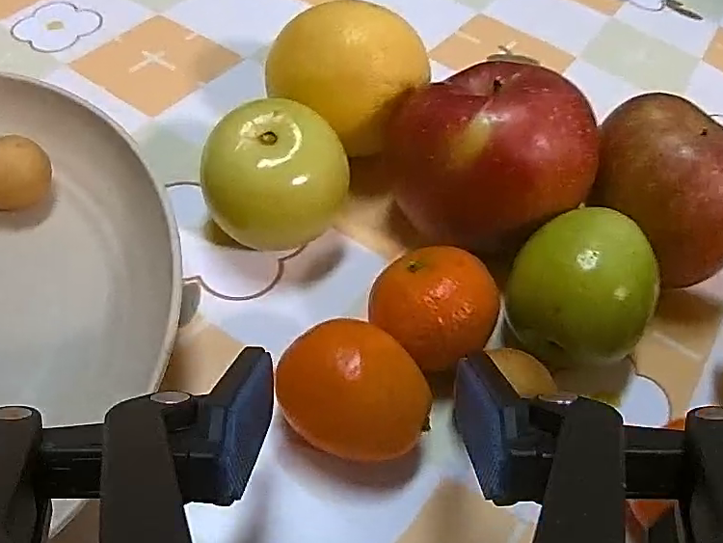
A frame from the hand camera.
### Tell me how wide the orange near (351,390) is.
1.6 inches

### From this vantage point, how far off is the orange near (351,390)?
6.7 inches

